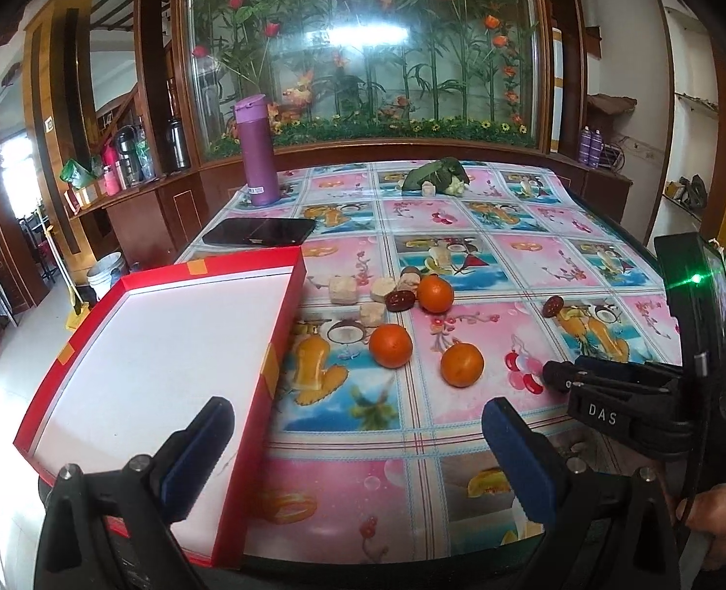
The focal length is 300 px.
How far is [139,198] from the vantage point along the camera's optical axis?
1.161m

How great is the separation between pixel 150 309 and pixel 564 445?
41.2 cm

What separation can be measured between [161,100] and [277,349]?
5.744ft

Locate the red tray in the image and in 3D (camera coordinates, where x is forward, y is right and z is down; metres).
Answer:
(245,469), at (0.126, -0.060, 0.089)

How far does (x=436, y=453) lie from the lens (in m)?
0.165

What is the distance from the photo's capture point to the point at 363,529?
4.99 inches

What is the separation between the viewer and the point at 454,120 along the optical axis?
126.5 centimetres

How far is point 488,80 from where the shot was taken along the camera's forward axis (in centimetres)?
112.6

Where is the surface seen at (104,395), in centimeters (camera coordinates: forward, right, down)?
(18.3, -23.3, 8.6)

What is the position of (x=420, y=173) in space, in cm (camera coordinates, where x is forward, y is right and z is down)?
(55.6, 11.5, -24.2)

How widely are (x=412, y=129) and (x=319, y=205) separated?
103.4 centimetres

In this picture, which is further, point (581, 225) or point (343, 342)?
point (581, 225)

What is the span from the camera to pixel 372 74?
113.3 cm

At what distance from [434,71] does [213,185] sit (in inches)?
48.57

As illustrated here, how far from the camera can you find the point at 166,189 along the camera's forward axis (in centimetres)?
120.1

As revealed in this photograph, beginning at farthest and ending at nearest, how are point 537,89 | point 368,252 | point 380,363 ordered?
point 537,89, point 368,252, point 380,363

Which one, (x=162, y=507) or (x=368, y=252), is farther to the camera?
(x=368, y=252)

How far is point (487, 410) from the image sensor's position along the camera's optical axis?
10.2cm
